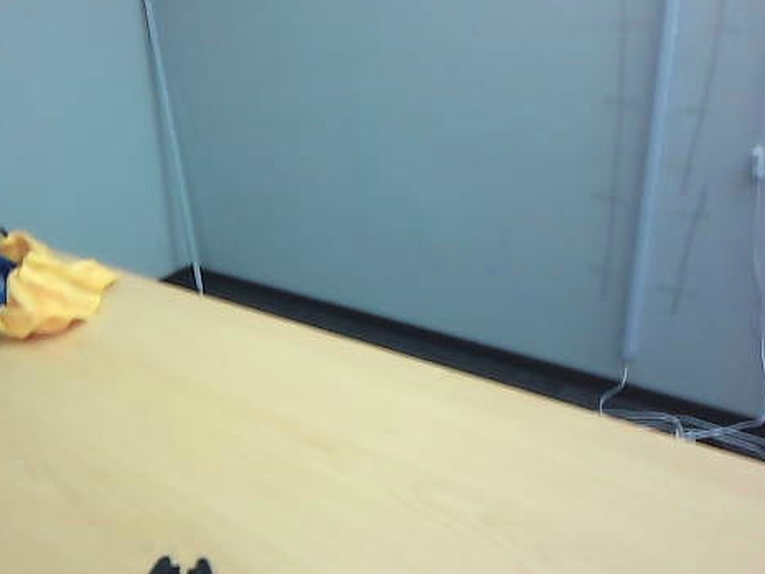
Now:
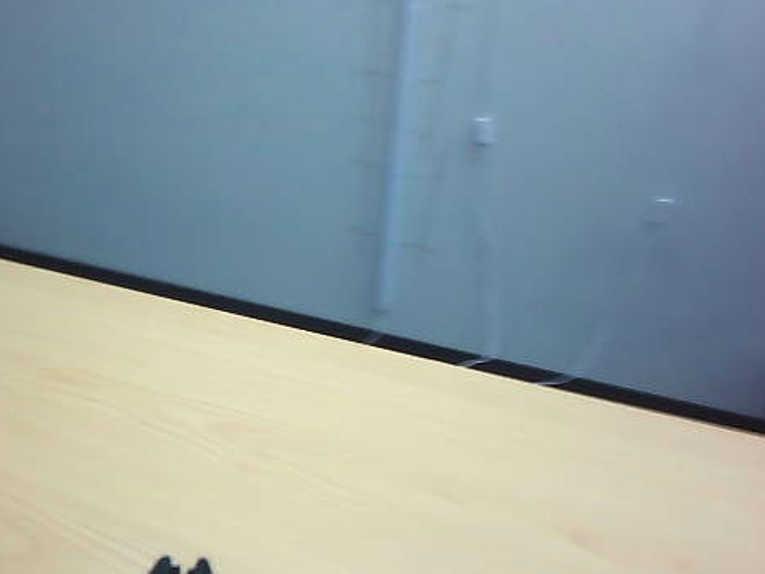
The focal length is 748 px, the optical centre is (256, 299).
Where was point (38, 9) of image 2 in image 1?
[267, 53]
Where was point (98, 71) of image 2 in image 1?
[321, 110]
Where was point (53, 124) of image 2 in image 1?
[275, 162]
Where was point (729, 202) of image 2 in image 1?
out of view
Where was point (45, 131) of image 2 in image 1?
[267, 169]
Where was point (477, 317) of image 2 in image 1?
[744, 374]
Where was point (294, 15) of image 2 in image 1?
[532, 45]
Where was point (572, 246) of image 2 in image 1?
out of view
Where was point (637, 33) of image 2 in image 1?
out of view
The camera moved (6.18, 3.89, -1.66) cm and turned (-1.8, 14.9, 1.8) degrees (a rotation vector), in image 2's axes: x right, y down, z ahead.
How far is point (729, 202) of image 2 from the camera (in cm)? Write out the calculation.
In image 1: out of view, so can't triangulate
Depth ≈ 163.6 cm
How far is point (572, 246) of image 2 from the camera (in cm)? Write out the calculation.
In image 1: out of view, so can't triangulate
Depth ≈ 183.7 cm
